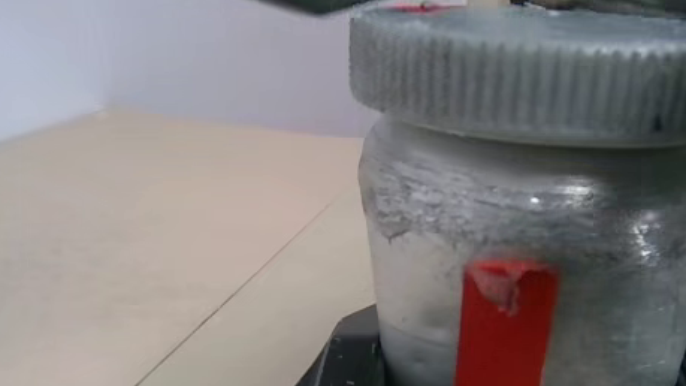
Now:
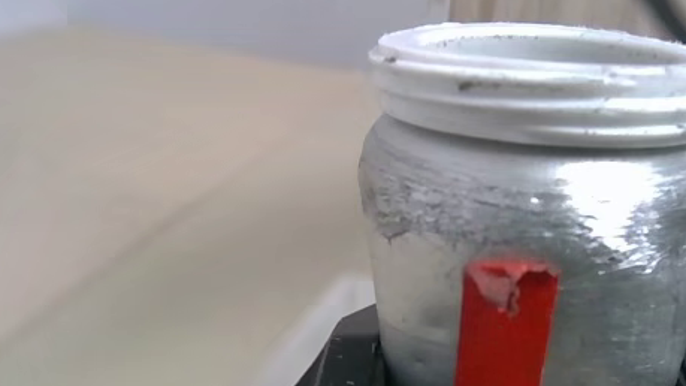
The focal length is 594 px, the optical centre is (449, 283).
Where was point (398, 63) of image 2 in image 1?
moved
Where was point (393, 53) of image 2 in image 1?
moved
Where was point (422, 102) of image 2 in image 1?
moved
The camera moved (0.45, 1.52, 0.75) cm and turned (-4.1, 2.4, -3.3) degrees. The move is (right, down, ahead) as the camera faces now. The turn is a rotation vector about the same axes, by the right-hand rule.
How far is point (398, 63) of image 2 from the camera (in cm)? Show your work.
Match in image 1: it moved, so can't triangulate
Depth by eye ≈ 6.0 cm
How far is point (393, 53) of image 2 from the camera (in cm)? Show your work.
Match in image 1: it moved, so can't triangulate
Depth by eye ≈ 6.2 cm
